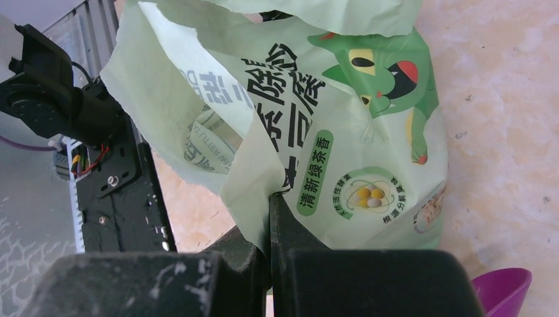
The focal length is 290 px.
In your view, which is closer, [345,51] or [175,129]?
[175,129]

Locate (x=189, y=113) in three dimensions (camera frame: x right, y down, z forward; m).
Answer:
(-0.051, -0.027, 0.163)

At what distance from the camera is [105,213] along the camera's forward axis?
0.360 m

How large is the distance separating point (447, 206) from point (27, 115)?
1.370 feet

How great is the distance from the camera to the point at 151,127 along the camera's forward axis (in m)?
0.149

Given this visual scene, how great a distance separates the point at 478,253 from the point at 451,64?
0.178 m

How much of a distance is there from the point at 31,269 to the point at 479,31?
0.600 metres

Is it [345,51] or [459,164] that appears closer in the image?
[345,51]

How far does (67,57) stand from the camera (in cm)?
32.8

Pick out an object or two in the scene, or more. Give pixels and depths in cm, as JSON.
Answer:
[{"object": "bag", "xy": [343, 132], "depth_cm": 16.7}]

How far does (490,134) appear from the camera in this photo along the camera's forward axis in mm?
251

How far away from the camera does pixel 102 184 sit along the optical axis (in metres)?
0.371

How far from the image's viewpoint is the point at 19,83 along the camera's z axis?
0.268m

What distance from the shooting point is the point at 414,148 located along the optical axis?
168 millimetres

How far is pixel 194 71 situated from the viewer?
0.400 feet

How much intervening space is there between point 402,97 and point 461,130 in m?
0.128

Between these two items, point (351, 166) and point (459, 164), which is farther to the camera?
point (459, 164)

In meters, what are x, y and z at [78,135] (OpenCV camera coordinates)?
(-0.251, -0.031, 0.353)
